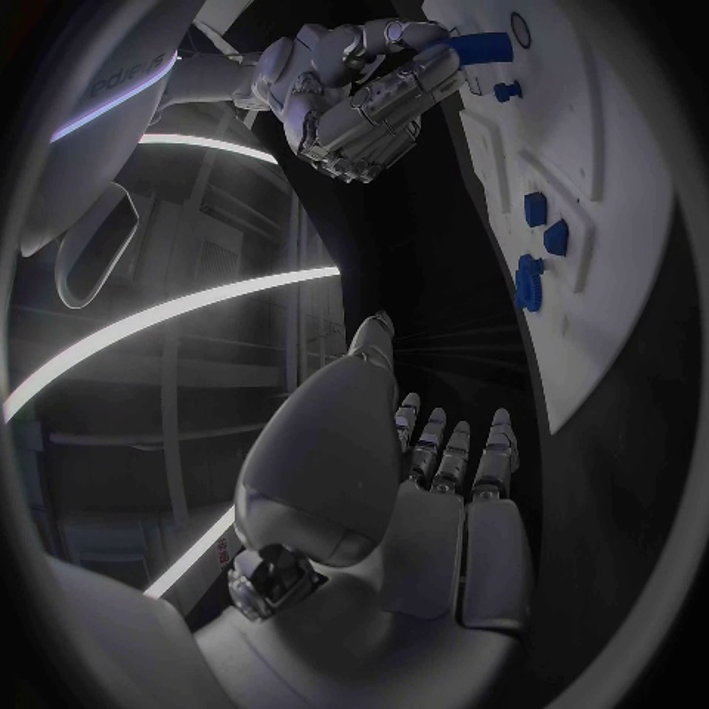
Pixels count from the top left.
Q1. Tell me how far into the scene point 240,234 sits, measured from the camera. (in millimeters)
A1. Approximately 2034 millimeters.

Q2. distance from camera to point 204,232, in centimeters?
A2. Approximately 168.0 centimeters.

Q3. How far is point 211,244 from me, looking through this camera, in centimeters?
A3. Approximately 176.5 centimeters.

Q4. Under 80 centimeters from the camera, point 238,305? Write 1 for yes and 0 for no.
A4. 0

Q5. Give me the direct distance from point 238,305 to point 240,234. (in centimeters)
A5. Approximately 73.9 centimeters.

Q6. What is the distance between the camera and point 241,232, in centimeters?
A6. Approximately 204.6 centimeters.

